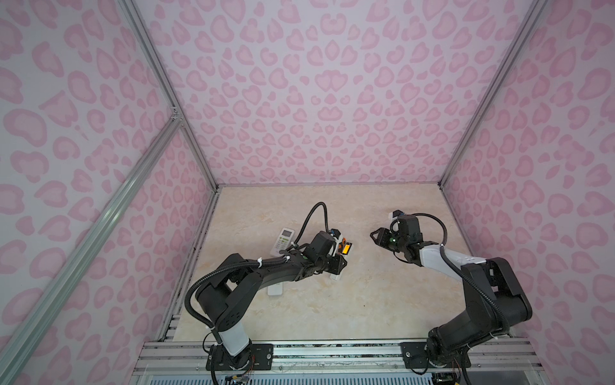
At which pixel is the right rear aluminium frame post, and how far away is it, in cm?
(529, 21), 72.7 cm
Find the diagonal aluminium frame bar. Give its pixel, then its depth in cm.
(77, 258), 53.5 cm
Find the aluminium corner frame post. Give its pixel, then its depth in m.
(135, 20), 0.704 m
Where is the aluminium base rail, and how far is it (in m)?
(513, 355), 0.764 m
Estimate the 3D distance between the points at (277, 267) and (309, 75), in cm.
69.1
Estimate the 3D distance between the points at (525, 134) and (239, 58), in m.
1.00
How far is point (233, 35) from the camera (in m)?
0.78
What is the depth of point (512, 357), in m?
0.76
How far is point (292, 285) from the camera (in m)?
0.90
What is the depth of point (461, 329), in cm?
56.5
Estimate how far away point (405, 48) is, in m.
0.81
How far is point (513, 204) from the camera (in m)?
0.84
